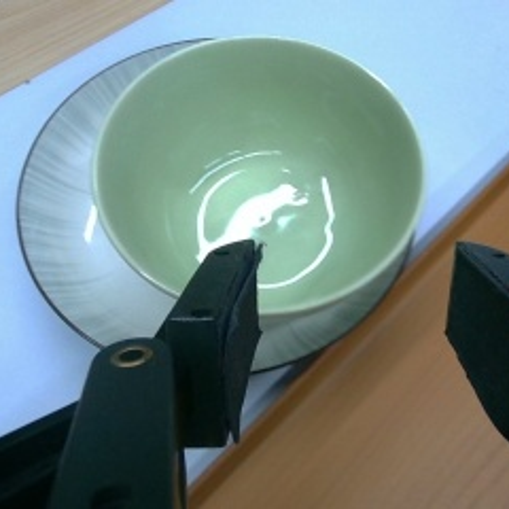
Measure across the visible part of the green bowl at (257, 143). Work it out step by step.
Real size ≈ 12.2 cm
Edge pixels: (100, 139), (421, 209)
Size in pixels = √((421 − 100)² + (209 − 139)²) = 329 px
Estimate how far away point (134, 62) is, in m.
0.241
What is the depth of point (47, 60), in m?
0.279
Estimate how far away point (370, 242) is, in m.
0.201
